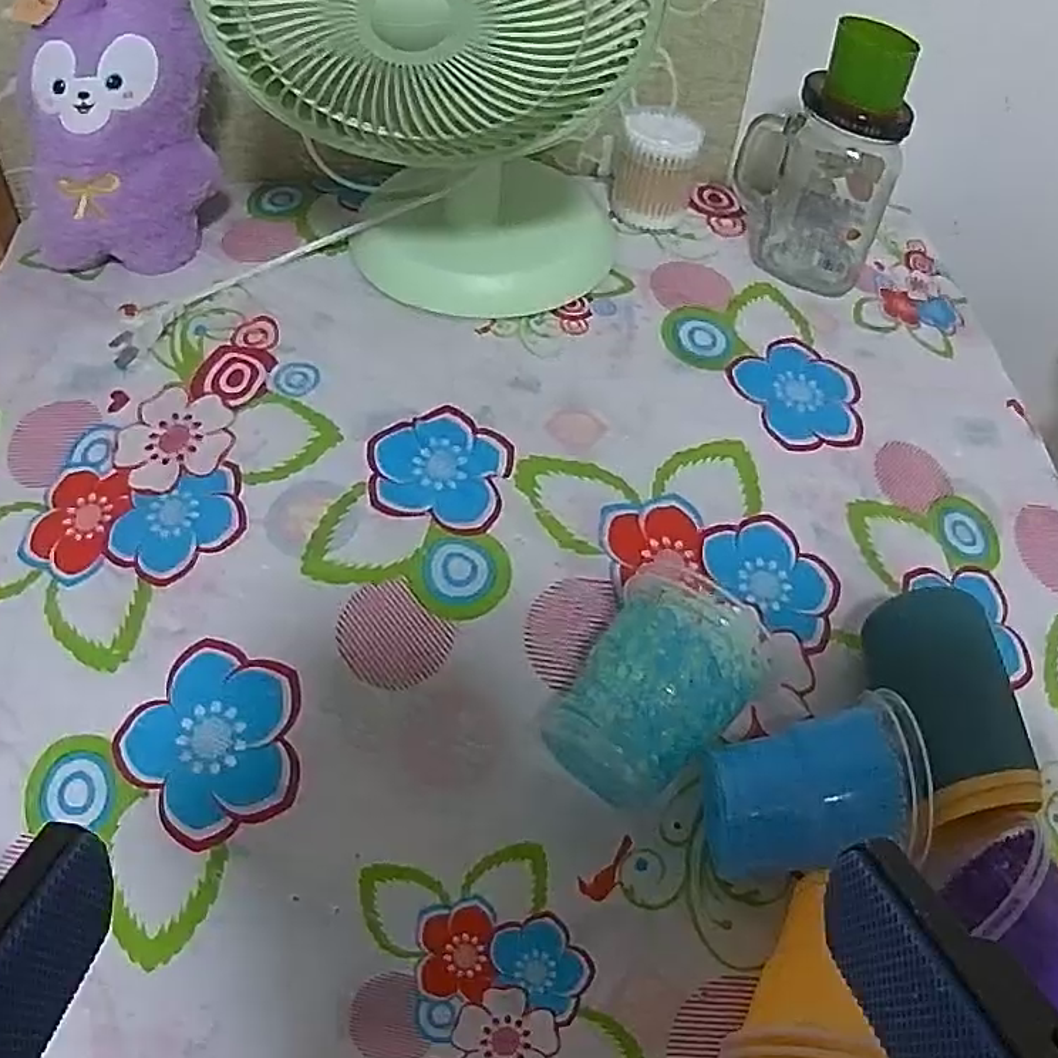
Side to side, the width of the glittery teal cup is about 0.06 meters.
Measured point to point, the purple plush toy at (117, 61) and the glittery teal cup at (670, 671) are 0.48 meters apart.
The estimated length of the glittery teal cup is 0.09 meters.
